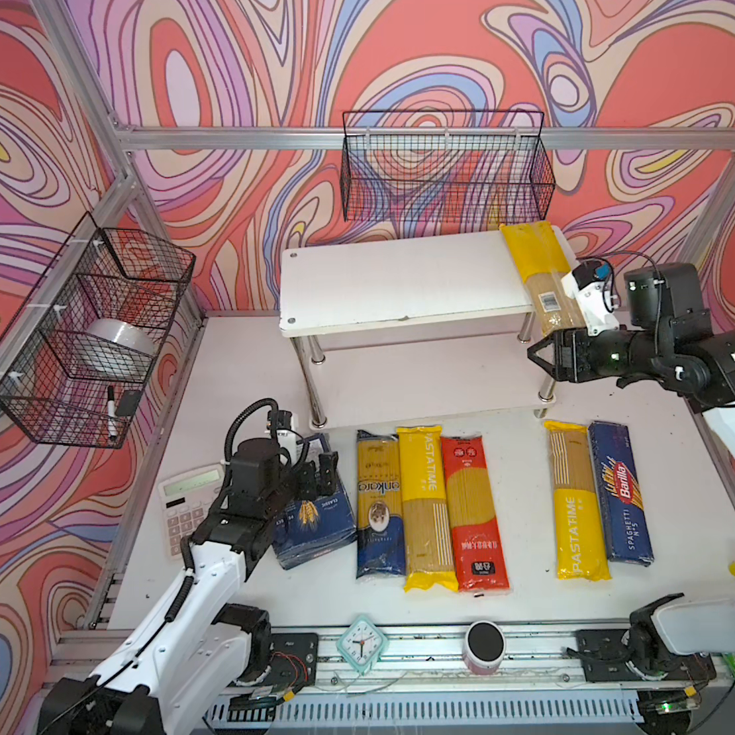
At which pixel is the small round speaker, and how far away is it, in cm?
(485, 640), 72.1 cm
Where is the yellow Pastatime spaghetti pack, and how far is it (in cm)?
(428, 547), 83.6 cm
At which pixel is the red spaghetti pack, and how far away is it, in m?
(481, 567), 0.817 m
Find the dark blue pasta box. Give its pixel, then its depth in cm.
(316, 525), 82.0 cm
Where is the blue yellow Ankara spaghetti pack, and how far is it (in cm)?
(379, 528), 86.0 cm
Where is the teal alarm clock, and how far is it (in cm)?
(361, 643), 74.3 cm
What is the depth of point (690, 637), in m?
0.594
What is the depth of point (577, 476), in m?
0.928
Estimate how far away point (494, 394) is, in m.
0.996
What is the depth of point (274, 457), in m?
0.660
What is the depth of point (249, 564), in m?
0.596
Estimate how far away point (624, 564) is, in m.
0.835
